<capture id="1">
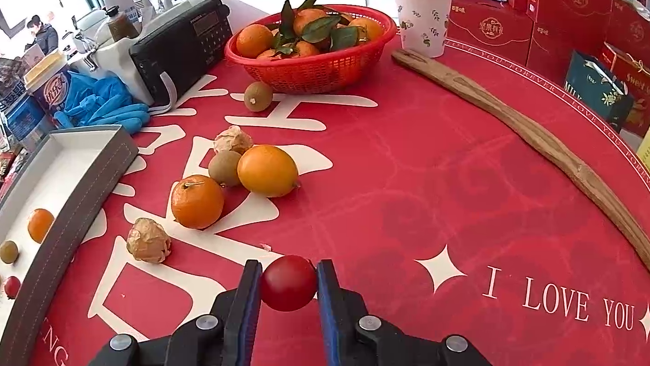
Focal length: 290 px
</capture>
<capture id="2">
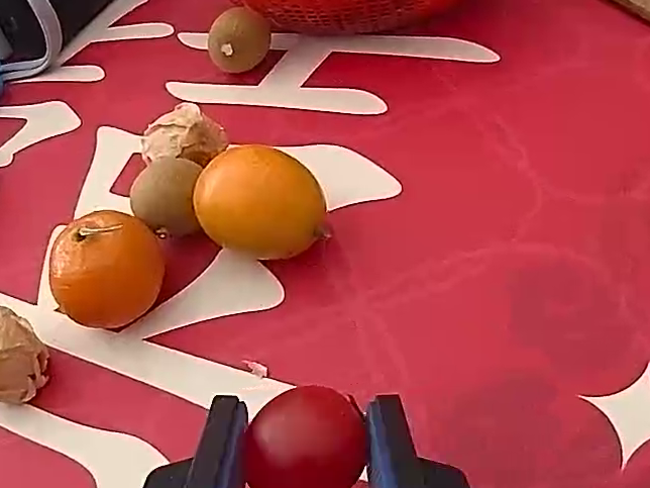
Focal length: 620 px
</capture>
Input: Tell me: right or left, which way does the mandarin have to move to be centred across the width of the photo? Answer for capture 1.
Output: Right.
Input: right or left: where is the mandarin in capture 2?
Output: Left.
